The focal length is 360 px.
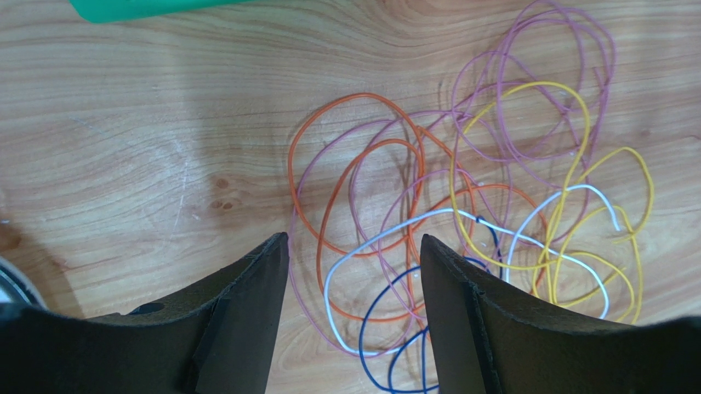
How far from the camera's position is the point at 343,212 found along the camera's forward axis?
0.628 ft

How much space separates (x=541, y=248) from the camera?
0.783 ft

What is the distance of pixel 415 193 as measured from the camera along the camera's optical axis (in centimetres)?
20.1

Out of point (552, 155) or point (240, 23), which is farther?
point (552, 155)

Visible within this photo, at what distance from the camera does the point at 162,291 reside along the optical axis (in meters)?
0.175

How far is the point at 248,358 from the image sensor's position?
9.4cm

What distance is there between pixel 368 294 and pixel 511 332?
0.151m

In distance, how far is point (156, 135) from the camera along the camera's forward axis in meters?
0.158

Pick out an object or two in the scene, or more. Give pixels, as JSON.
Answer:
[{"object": "white cable", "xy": [327, 287]}, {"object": "dark blue cable", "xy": [362, 329]}]

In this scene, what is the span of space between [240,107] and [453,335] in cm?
13.1

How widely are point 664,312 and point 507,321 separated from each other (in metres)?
0.342

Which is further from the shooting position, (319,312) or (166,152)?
(319,312)

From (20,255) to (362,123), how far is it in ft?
0.536

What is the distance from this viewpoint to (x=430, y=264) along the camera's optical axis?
5.01 inches

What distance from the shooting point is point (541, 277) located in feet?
0.804

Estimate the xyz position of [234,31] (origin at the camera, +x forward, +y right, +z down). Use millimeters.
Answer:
(156, -51, -73)

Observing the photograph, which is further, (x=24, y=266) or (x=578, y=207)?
(x=578, y=207)

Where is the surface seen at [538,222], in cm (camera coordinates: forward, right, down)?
(23.2, 12.4, 1.7)
